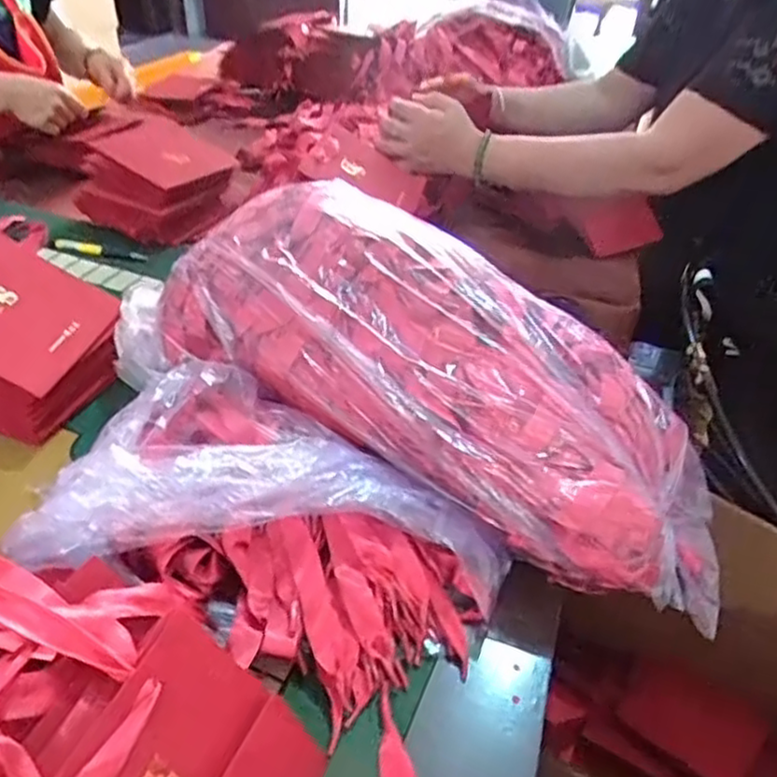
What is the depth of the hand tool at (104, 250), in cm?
84.5
